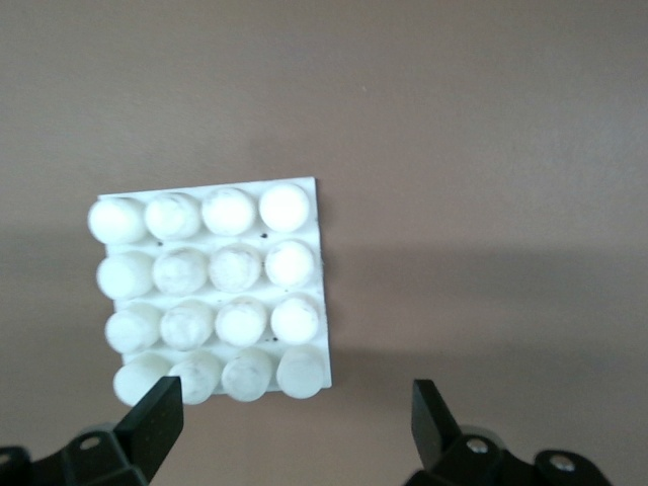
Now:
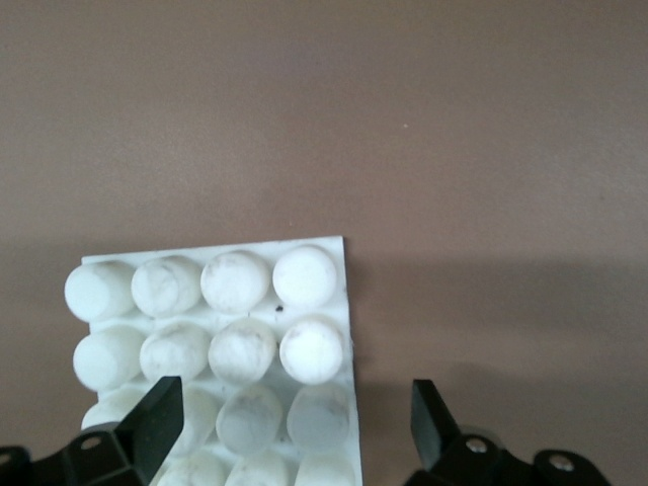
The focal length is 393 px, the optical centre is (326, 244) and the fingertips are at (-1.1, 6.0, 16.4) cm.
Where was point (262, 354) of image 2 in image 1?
[252, 267]
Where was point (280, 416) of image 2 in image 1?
[266, 318]
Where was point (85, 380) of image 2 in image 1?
[108, 290]
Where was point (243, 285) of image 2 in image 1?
[236, 213]
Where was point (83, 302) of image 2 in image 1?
[104, 228]
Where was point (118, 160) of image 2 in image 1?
[127, 114]
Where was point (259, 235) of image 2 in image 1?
[247, 176]
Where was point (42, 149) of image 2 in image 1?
[60, 103]
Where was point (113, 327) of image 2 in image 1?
[129, 252]
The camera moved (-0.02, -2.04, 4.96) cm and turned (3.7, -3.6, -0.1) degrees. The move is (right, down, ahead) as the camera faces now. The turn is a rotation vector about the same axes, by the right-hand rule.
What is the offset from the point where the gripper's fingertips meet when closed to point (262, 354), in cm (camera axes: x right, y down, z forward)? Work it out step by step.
In image 1: (252, 267)
Lens distortion: small
Corrected for the turn = (252, 267) rotated by (-3.7, 3.6, 0.1) degrees = (277, 292)
Parallax in y = 292 - 354 = -62 px
Pixels from centre = 292 - 244 = 48 px
Depth = (focal length * move down - pixels from centre * move ahead) / parallax = (393 * (-2.04) - 48 * 4.96) / (-62) = (-801.72 - 238.08) / (-62) = -1039.8 / (-62) = 16.8 cm
Right of the camera = (x - centre x) * depth / focal length = (262 - 326) * 16.8 / 393 = -2.7 cm
Down from the camera = (y - centre y) * depth / focal length = (354 - 244) * 16.8 / 393 = 4.7 cm
From the fingertips = (right, down, depth) - fingertips = (-2.7, 4.7, 16.8) - (-1.1, 6.0, 16.4) = (-1.6, -1.3, 0.4) cm
Would closing now pinch that exact spot? maybe
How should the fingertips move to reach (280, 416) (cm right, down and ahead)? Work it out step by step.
In image 1: (266, 318)
Lens distortion: small
Corrected for the turn = (266, 318) rotated by (-3.7, 3.6, 0.1) degrees = (290, 344)
Parallax in y = 344 - 416 = -72 px
Pixels from centre = 344 - 244 = 100 px
Depth = (focal length * move down - pixels from centre * move ahead) / parallax = (393 * (-2.04) - 100 * 4.96) / (-72) = (-801.72 - 496) / (-72) = -1297.72 / (-72) = 18.0 cm
Right of the camera = (x - centre x) * depth / focal length = (280 - 326) * 18.0 / 393 = -2.1 cm
Down from the camera = (y - centre y) * depth / focal length = (416 - 244) * 18.0 / 393 = 7.9 cm
From the fingertips = (right, down, depth) - fingertips = (-2.1, 7.9, 18.0) - (-1.1, 6.0, 16.4) = (-1.0, 1.9, 1.6) cm
Would closing now pinch that exact spot? no
